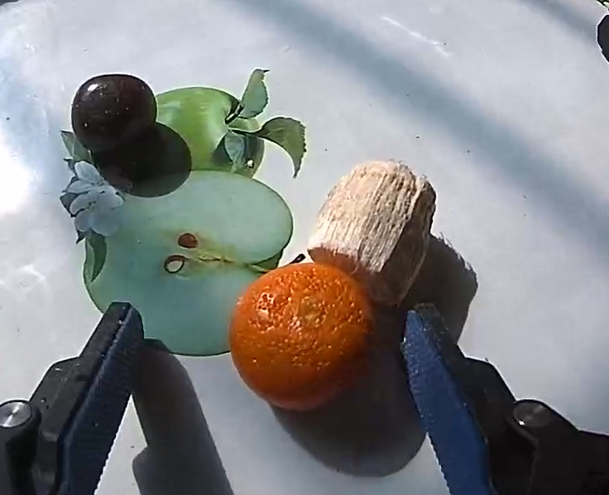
**Question:** From the camera, how far is the point at (88,195) in centimeters?
**Answer:** 14.0 centimetres.

**Question:** From the camera, how far is the point at (470,393) in centimeters?
**Answer:** 8.3 centimetres.

**Question:** From the camera, how far is the point at (2,175) in centimeters?
**Answer:** 14.1 centimetres.

**Question:** From the camera, how far is the point at (214,473) in centimeters?
**Answer:** 10.9 centimetres.

**Question:** From the camera, how far is the point at (366,385) in centimeters?
**Answer:** 12.1 centimetres.

**Question:** From the camera, how far is the point at (566,141) in centimeters?
**Answer:** 16.2 centimetres.

**Question:** Report the depth value at the point at (589,39). I need it in centimeters.
**Answer:** 19.4 centimetres.

